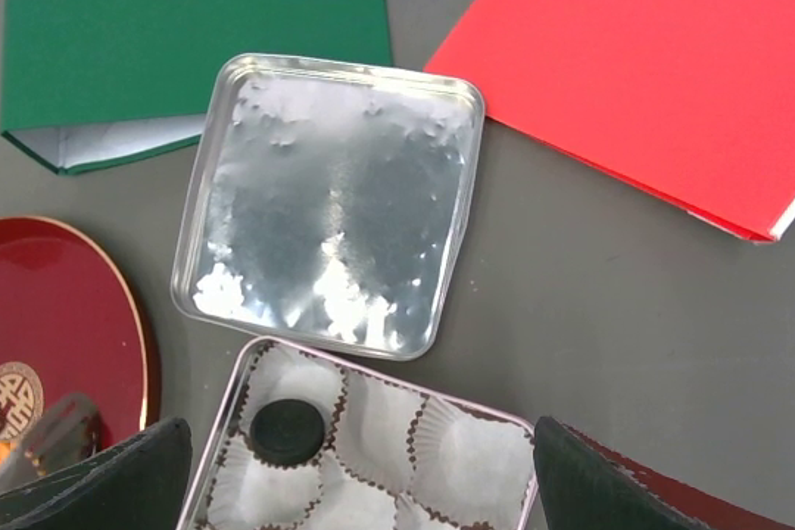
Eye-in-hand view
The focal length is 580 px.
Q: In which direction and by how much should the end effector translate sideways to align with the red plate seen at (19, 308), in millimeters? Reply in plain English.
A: Roughly 289 mm to the left.
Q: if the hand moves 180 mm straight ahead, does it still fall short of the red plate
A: Yes
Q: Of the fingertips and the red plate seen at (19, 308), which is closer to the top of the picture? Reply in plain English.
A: The red plate seen at (19, 308) is closer to the top edge than the fingertips.
